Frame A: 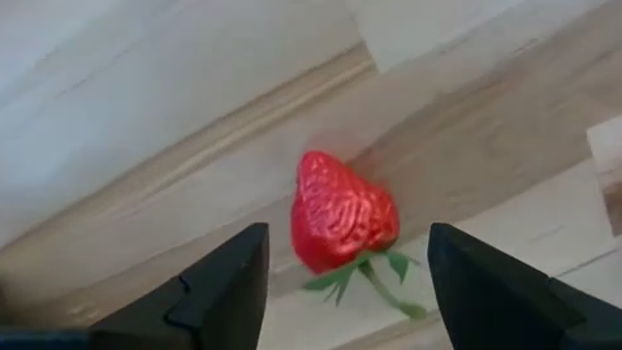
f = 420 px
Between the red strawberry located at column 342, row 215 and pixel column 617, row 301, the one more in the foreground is the red strawberry located at column 342, row 215.
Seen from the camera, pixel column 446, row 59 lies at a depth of 11.9 centimetres.
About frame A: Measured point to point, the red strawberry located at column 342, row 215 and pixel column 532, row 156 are 7.0 centimetres apart.
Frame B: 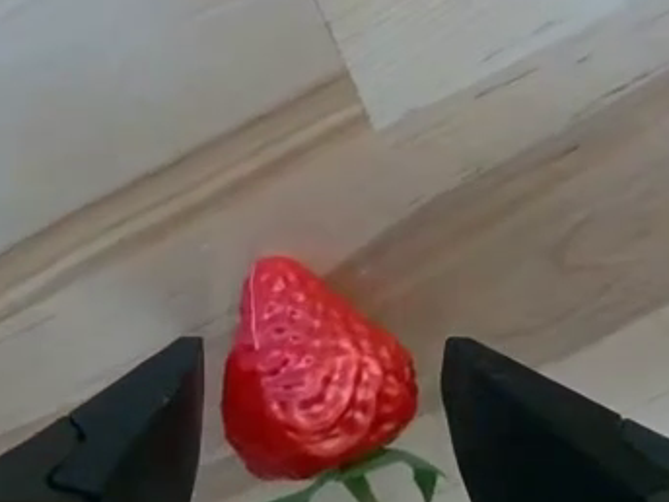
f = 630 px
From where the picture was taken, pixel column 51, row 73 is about 9.2 centimetres away.
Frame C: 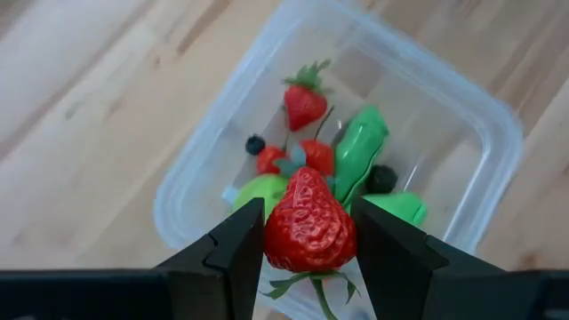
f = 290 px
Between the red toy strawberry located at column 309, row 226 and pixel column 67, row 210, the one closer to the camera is the red toy strawberry located at column 309, row 226.
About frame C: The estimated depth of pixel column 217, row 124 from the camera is 22.4 centimetres.
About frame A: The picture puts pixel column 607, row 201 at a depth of 13.7 centimetres.
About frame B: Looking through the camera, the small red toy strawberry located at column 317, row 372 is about 9.3 centimetres away.
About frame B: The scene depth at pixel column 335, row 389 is 9.3 centimetres.
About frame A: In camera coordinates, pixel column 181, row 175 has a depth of 13.3 centimetres.
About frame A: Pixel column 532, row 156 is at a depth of 13.2 centimetres.
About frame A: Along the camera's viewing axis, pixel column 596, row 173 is 13.4 centimetres out.
